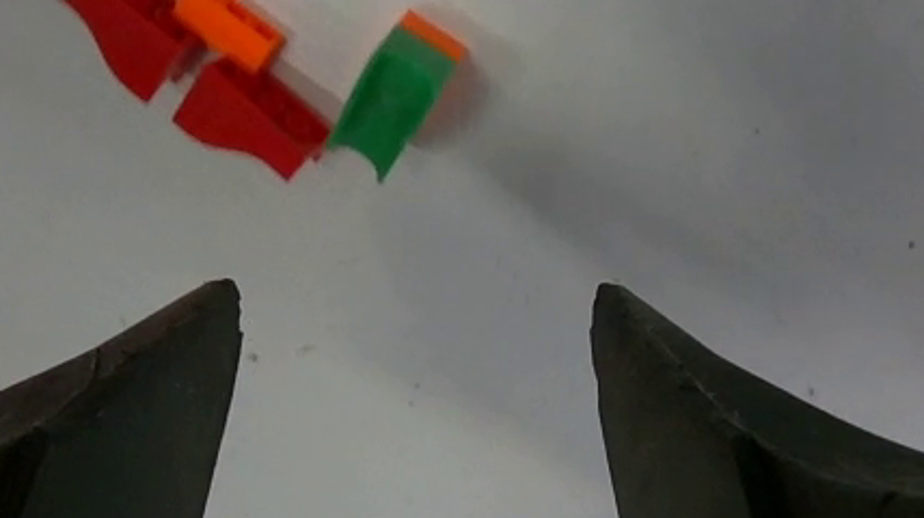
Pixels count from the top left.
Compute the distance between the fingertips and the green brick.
about 0.049 meters

